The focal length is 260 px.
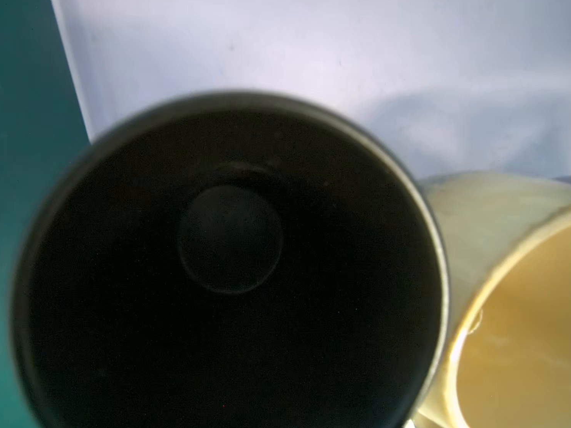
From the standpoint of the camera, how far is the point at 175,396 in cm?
7.4

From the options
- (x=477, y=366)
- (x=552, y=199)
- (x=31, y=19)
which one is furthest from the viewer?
(x=477, y=366)

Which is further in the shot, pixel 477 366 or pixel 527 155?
pixel 527 155

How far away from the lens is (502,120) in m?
0.173

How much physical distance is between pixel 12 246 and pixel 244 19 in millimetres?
158

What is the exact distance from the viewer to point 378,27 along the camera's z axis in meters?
0.148

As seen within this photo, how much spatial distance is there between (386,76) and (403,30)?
0.021 m

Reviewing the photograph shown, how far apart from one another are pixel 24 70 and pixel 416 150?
203 millimetres

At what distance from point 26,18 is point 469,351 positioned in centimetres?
25.9

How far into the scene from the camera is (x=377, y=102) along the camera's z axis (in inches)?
6.04

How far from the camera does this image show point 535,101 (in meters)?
0.176

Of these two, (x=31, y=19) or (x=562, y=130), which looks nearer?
(x=31, y=19)

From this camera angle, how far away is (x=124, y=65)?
0.120 m

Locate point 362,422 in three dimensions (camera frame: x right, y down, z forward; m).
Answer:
(0.020, 0.050, 0.064)

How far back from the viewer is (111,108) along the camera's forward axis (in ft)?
0.394

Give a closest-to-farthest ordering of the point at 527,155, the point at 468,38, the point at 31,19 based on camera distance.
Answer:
the point at 31,19 < the point at 468,38 < the point at 527,155

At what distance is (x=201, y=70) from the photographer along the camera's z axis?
12.9 cm

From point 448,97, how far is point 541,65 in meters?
0.057

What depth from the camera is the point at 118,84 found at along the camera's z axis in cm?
12.0

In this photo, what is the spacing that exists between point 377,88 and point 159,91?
4.45 inches

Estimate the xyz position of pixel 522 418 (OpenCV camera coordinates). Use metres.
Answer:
(0.102, 0.083, 0.115)

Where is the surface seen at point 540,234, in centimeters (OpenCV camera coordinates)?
(7.4, 0.6, 8.4)

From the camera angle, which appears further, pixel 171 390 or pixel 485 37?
pixel 485 37
